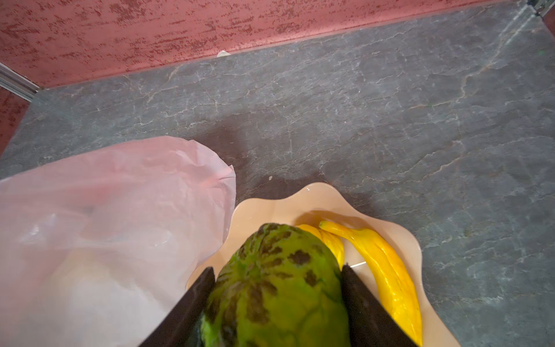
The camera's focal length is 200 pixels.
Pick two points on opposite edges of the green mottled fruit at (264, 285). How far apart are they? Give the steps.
Real size ≈ 5.3 cm
Endpoints: (215, 285), (340, 285)
Size in pixels = 340 − 215 = 125 px
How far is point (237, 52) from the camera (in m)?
0.435
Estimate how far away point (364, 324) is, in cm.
6.8
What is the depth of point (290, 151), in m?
0.323
